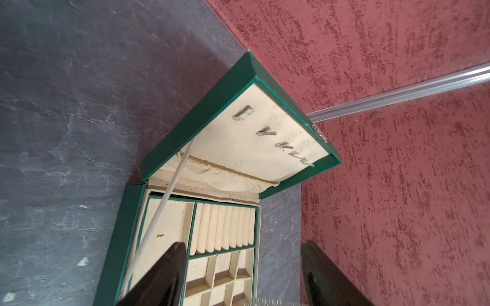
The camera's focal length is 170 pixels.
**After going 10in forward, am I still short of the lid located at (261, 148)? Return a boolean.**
false

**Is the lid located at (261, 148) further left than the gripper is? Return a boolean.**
false

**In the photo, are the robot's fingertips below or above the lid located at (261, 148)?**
below

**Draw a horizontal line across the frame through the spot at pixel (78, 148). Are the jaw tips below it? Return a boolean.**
true

